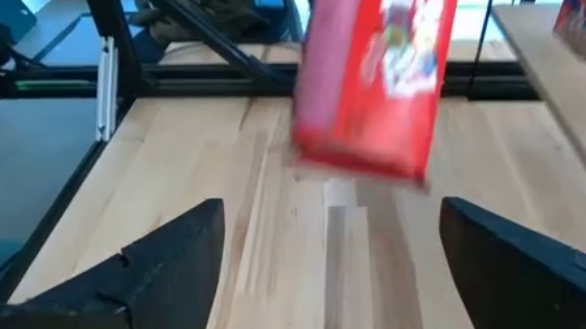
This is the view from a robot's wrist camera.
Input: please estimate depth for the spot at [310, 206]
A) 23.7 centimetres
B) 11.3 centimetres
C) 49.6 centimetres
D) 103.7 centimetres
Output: C
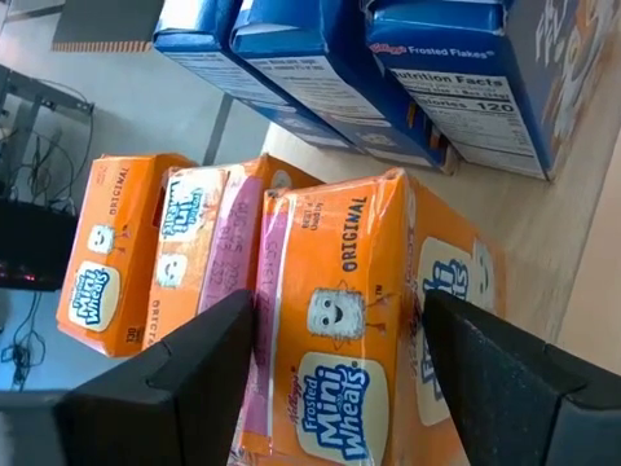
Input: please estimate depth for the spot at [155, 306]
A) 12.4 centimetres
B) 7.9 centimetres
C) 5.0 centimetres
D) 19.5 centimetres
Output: A
